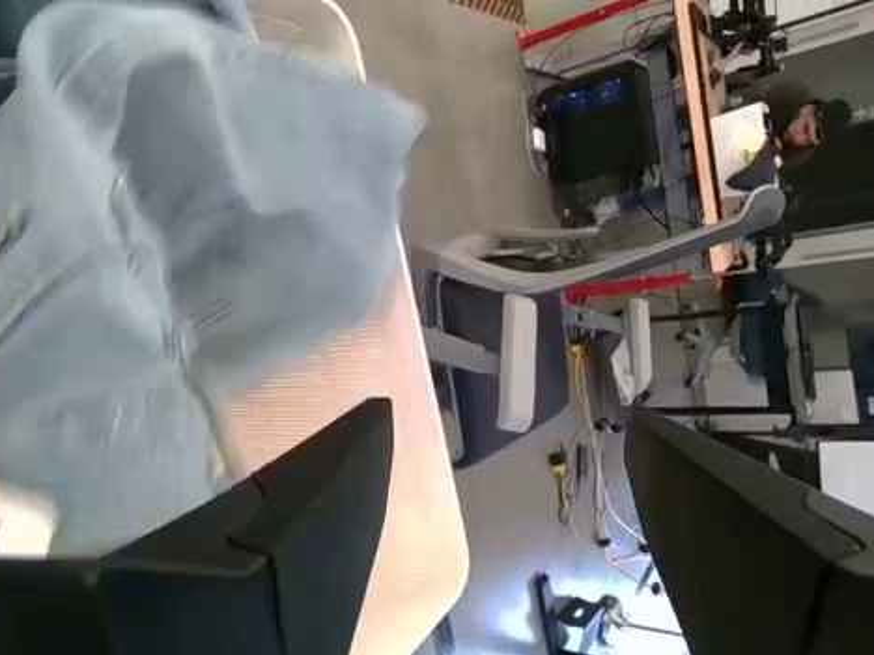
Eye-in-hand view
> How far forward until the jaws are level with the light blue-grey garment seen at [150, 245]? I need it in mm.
165
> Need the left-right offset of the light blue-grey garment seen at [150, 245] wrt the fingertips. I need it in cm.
left 14.3
